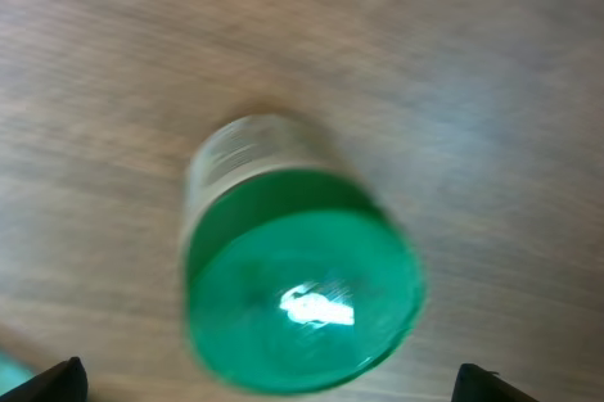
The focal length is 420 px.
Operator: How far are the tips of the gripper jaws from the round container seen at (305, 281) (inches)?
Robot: It's 1.0 in.
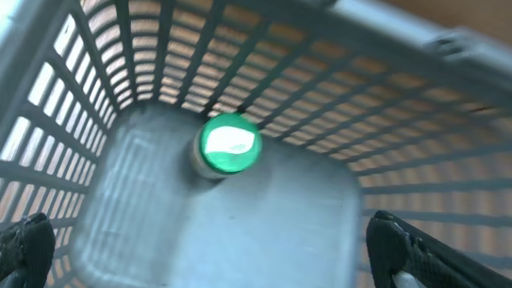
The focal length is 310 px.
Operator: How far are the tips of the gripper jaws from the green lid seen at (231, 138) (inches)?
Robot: It's 9.1 in.
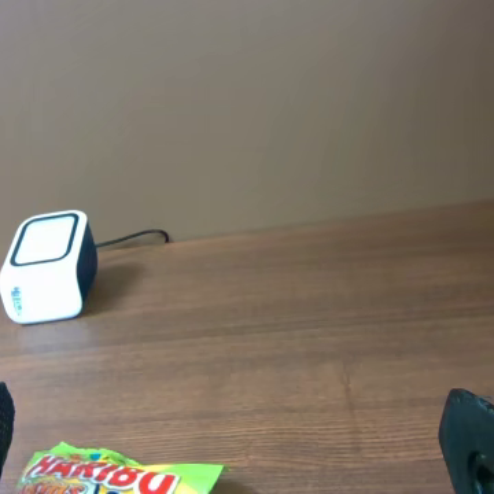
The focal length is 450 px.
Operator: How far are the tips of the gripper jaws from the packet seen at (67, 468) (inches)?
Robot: It's 8.9 in.
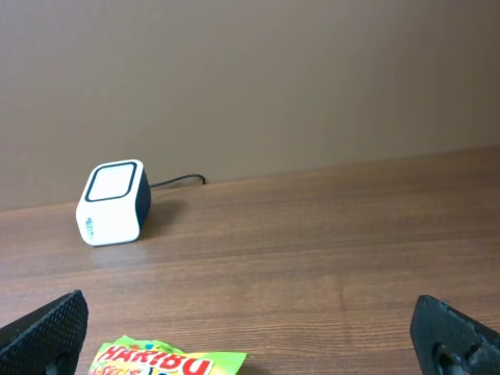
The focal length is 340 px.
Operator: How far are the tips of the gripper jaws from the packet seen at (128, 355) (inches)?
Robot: It's 8.9 in.
